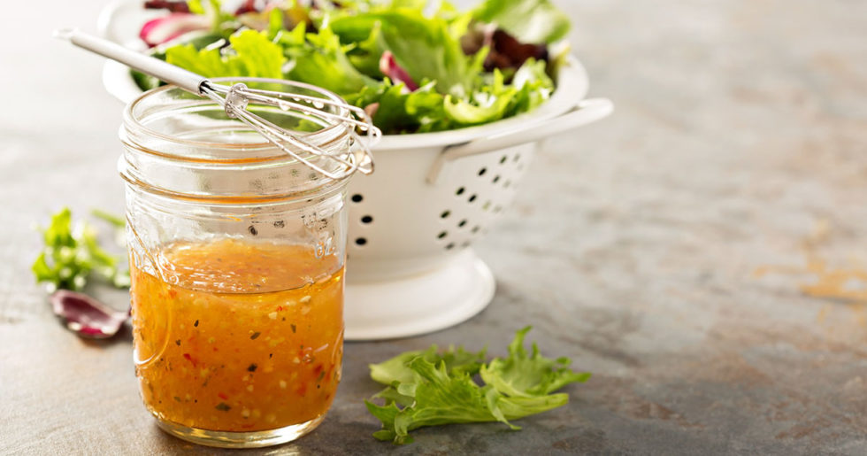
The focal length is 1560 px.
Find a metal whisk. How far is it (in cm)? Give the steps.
Position in the image: (249, 95)
Opposite edges: (55, 31), (371, 156)
Apparent size = √((371 − 55)² + (156 − 31)²) = 340 px
Actual size ≈ 11.9 cm
Depth = focal length × actual size ÷ apparent size = 1560 × 11.9 ÷ 340 = 54.6 cm
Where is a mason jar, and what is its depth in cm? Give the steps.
Position in the image: (235, 266)
Opposite edges: (233, 81), (246, 444)
Apparent size = √((246 − 233)² + (444 − 81)²) = 363 px
Actual size ≈ 12.9 cm
Depth = focal length × actual size ÷ apparent size = 1560 × 12.9 ÷ 363 = 55.4 cm
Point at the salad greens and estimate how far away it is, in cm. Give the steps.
Position in the image: (461, 394)
Opposite edges: (365, 401), (588, 373)
Apparent size = √((588 − 365)² + (401 − 373)²) = 225 px
Actual size ≈ 8.6 cm
Depth = focal length × actual size ÷ apparent size = 1560 × 8.6 ÷ 225 = 59.6 cm
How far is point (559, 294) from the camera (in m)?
0.733
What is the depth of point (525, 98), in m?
0.639
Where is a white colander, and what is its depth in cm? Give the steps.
Position in the image: (443, 215)
Opposite edges: (348, 337), (576, 61)
Apparent size = √((576 − 348)² + (337 − 61)²) = 358 px
Actual size ≈ 15.0 cm
Depth = focal length × actual size ÷ apparent size = 1560 × 15.0 ÷ 358 = 65.4 cm
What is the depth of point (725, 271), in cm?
76.9
